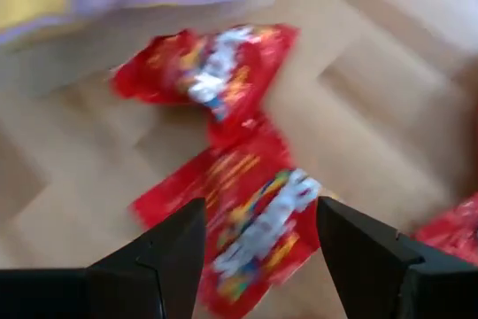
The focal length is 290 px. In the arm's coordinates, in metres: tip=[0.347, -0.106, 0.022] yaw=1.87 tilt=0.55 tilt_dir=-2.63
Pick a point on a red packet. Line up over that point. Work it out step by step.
Red packet: at (254, 213)
Where the gripper would land: (267, 208)
Gap right in the picture ~ -0.006 m
Gap up in the picture ~ -0.002 m
Picture right, in the arm's axes = (cos(yaw), sin(yaw)) = (cos(1.87), sin(1.87)) = (-0.295, 0.956)
Picture up, in the arm's axes = (-sin(yaw), cos(yaw)) = (-0.956, -0.295)
Move = gap right * picture right + gap up * picture up = -0.006 * (-0.295, 0.956) + (-0.002) * (-0.956, -0.295) = (0.004, -0.005) m
Target = tip + move = (0.347, -0.106) + (0.004, -0.005) = (0.351, -0.111) m
Length of the move = sqrt(0.004**2 + (-0.005)**2) = 0.006 m
Lined up before the move (within 0.02 m)? 0.006 < 0.02, so yes
